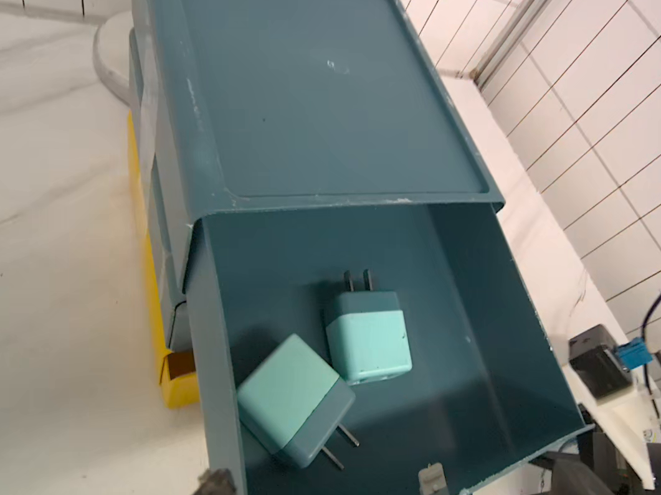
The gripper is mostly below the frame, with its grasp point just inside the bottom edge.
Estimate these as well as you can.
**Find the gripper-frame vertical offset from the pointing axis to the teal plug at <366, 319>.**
Down by 4.9 centimetres

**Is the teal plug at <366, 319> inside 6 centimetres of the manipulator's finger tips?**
No

